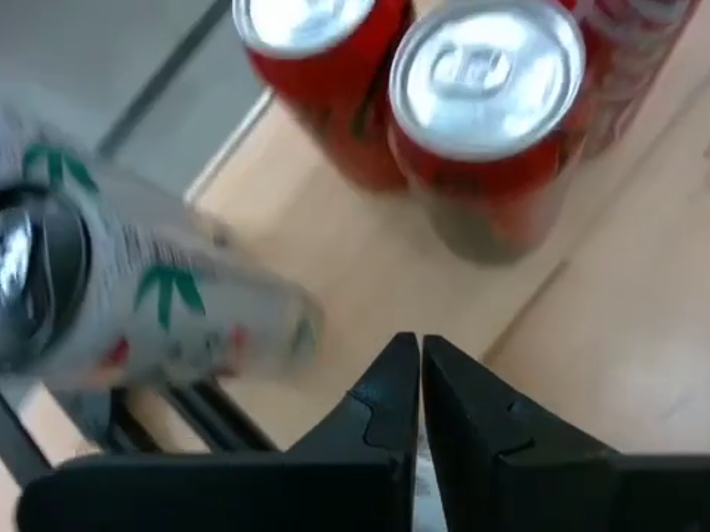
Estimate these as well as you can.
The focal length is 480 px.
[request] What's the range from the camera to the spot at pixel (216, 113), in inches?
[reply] About 55.4 in
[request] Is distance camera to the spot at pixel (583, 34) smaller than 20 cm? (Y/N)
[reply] Y
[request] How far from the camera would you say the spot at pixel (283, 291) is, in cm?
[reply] About 21.5 cm
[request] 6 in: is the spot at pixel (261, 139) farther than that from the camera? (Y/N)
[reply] Y
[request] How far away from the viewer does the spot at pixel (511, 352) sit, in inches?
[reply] About 10.8 in
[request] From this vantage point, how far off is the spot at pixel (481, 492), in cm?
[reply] About 6.4 cm
